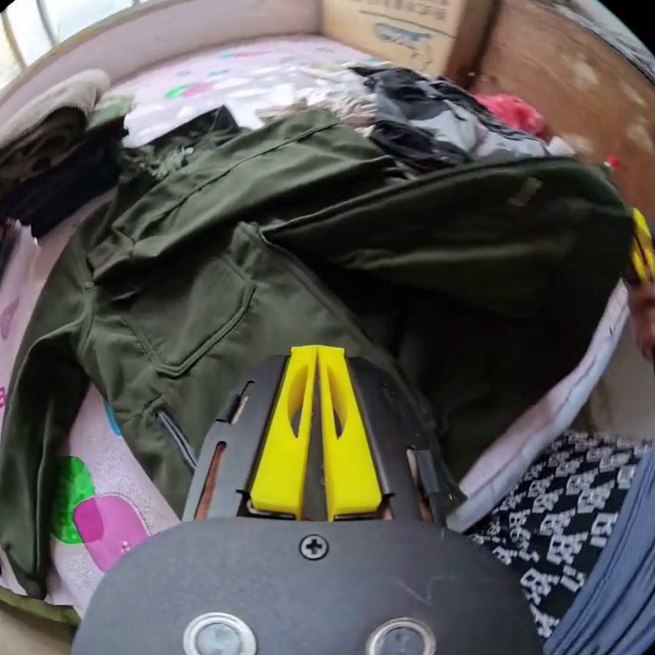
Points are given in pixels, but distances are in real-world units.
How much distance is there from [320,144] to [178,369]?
481 mm

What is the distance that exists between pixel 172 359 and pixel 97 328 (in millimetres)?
131

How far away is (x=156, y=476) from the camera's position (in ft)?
0.746

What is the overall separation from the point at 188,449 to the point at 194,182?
1.445 feet

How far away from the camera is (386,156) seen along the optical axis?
0.435 m

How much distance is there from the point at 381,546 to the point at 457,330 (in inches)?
12.61

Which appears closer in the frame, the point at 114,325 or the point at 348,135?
the point at 114,325

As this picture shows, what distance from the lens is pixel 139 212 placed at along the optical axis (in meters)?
0.362

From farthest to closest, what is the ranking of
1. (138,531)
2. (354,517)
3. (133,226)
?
(133,226), (138,531), (354,517)

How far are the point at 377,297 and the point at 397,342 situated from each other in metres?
0.064

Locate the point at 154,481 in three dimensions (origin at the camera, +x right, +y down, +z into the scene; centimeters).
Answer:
(-20.8, 18.2, 22.6)

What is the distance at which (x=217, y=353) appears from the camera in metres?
0.301

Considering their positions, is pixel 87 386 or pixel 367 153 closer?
pixel 87 386

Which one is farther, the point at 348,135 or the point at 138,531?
the point at 348,135

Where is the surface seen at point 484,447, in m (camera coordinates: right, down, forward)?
(0.220, 0.157, 0.291)

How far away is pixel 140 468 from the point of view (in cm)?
25.3

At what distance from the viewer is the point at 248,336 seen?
314 millimetres

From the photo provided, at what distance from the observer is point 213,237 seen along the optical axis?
0.356 metres

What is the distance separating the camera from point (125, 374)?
0.872 feet

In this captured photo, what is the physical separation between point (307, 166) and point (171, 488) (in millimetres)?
522

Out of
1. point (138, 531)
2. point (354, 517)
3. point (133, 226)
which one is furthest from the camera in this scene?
point (133, 226)

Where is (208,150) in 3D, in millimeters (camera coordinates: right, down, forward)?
(-235, -374, 429)

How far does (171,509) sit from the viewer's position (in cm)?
24.0
